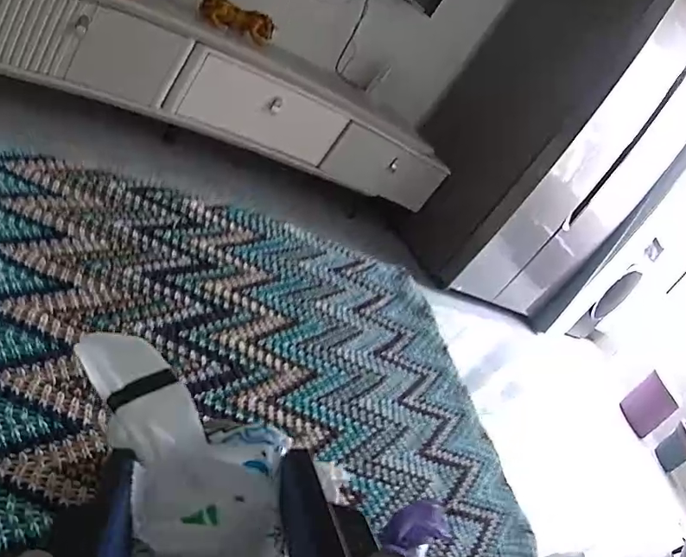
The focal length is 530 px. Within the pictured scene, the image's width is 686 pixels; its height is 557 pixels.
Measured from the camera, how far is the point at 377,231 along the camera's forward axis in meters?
2.168

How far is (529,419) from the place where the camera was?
1.861 metres

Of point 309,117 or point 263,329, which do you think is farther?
point 309,117

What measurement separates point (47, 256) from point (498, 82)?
2.155 meters

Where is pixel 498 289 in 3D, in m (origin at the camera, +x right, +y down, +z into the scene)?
(0.708, 0.040, 2.339)

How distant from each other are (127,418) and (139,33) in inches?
53.90

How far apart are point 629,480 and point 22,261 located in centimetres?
281.7

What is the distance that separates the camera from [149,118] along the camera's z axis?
163.6 centimetres

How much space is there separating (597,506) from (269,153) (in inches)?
70.21

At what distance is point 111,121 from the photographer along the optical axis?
4.822ft

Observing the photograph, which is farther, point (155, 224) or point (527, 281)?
point (527, 281)

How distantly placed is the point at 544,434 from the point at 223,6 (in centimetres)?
182.6

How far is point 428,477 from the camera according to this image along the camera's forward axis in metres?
0.323

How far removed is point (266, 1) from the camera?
1581 millimetres

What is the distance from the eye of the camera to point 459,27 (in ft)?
6.626

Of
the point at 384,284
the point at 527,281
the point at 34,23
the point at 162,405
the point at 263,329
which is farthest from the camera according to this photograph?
the point at 527,281

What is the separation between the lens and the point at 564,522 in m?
1.504

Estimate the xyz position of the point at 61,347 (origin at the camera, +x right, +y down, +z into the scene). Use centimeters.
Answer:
(-12.6, 3.0, 21.3)

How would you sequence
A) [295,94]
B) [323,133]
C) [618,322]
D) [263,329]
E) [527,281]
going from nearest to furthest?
[263,329]
[295,94]
[323,133]
[527,281]
[618,322]

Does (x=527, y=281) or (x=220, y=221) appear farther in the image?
(x=527, y=281)

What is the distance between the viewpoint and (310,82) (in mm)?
1606

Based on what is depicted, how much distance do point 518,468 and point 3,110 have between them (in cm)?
183.0

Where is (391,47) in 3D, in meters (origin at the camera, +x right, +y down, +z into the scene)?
(0.230, -0.898, 1.952)
